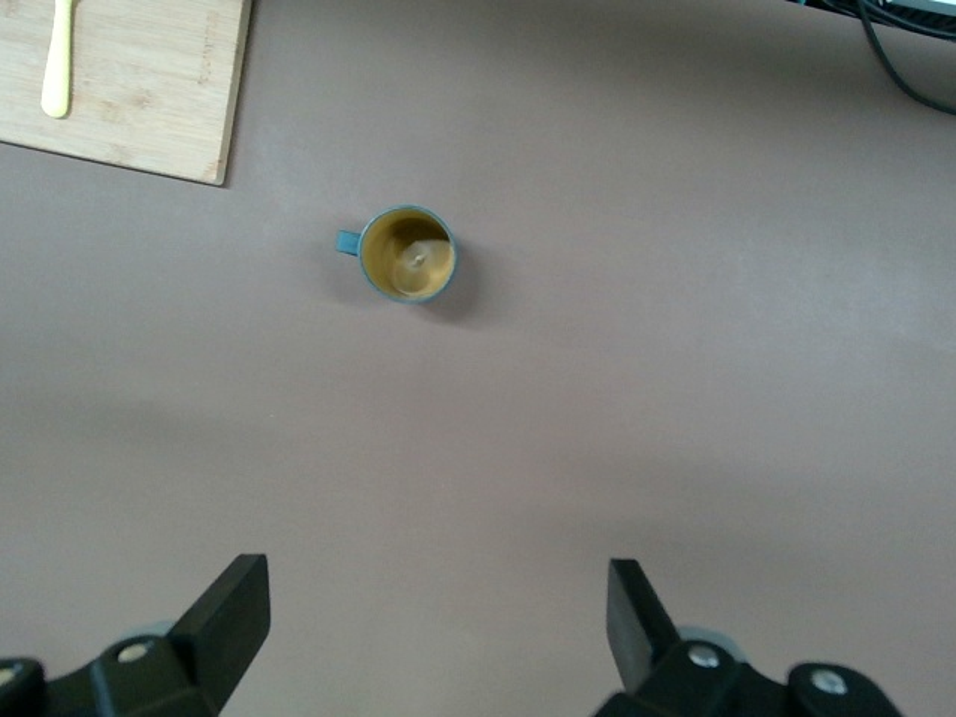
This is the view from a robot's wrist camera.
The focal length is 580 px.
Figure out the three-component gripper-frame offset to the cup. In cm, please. Looks like 5.9 cm to the left, 12.1 cm up and 42.8 cm forward.
